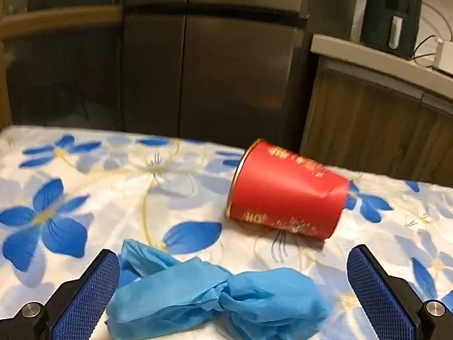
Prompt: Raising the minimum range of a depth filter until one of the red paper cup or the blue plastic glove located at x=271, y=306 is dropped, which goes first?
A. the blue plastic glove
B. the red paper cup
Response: A

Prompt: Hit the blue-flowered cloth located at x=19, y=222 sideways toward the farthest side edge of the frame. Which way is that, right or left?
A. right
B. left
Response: A

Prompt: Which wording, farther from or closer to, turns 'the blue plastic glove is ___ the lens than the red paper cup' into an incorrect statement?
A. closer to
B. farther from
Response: B

